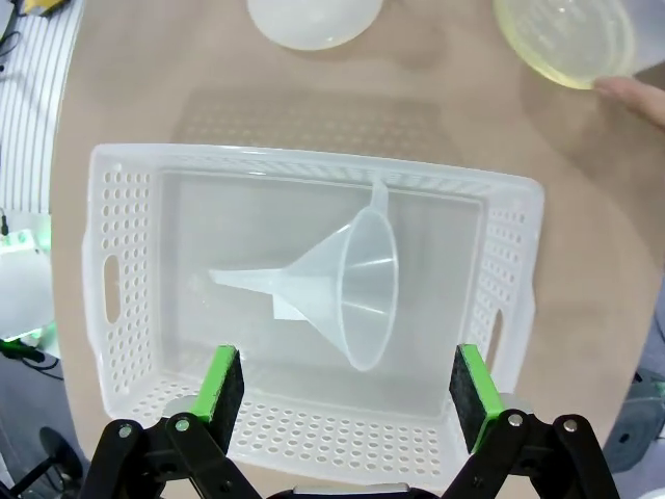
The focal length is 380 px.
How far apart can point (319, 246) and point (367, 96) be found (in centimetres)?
11.8

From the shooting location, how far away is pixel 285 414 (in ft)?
0.958

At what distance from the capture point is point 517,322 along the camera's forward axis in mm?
204

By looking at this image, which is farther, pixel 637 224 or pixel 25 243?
pixel 25 243

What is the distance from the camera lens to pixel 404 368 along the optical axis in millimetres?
290

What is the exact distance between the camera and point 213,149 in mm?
205

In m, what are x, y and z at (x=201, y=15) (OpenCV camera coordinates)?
(-0.115, -0.206, 0.263)

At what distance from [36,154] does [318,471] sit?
2.007ft

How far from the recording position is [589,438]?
7.6cm

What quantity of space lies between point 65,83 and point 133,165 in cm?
17.1

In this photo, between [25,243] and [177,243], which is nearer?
[177,243]

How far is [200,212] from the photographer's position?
29.0 centimetres

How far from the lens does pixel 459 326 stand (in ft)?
0.916

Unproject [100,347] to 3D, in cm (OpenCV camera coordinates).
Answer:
(-17.7, 6.9, 24.0)

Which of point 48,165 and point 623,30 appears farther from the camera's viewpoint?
point 48,165

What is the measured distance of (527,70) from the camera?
0.240 metres

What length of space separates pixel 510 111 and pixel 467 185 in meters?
0.088
